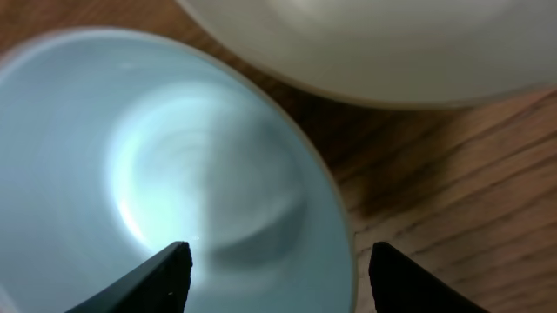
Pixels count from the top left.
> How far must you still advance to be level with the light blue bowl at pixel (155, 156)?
Roughly 4.3 cm ahead of the tips.
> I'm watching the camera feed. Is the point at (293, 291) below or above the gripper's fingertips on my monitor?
In the 2D image, the point at (293, 291) is below the gripper's fingertips.
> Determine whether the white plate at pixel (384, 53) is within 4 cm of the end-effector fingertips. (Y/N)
N
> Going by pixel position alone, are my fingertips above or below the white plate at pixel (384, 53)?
The fingertips appear below the white plate at pixel (384, 53) in the picture.
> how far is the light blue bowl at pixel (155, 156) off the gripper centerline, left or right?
Close to 5.5 cm left.
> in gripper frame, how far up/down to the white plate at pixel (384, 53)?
The gripper should go 6.3 cm up.
